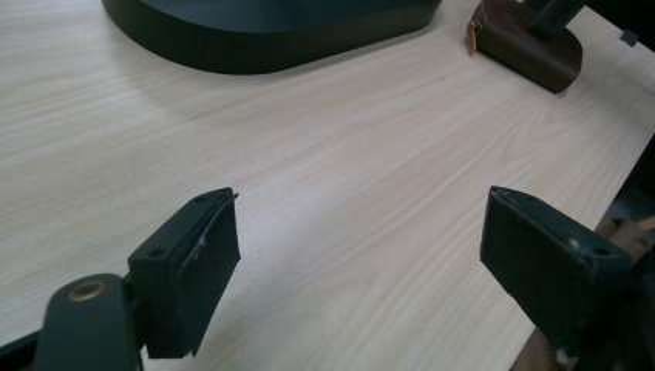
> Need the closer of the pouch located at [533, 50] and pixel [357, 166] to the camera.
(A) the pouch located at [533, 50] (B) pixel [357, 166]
B
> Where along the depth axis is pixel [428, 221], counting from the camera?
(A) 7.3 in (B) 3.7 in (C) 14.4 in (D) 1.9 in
A
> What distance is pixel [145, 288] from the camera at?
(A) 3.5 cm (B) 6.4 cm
B
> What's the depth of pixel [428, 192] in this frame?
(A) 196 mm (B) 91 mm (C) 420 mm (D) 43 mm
A
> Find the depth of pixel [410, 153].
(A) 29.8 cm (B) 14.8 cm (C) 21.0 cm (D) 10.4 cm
C
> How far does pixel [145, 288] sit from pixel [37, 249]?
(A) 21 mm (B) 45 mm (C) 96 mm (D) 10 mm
C
